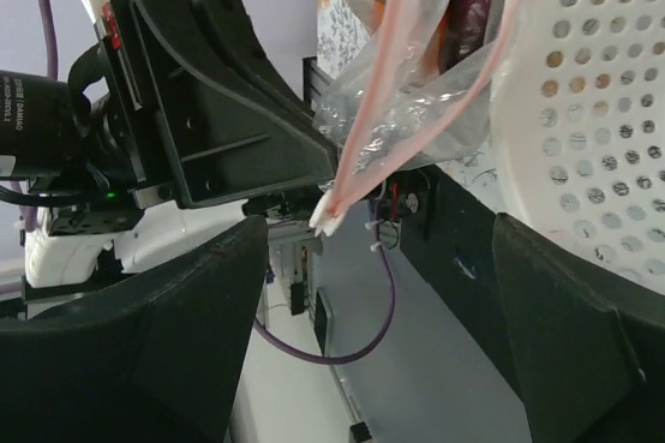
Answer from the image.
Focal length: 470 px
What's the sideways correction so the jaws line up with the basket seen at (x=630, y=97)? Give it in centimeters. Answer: 11 centimeters right
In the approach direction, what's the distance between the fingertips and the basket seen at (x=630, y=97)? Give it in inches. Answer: 3 inches
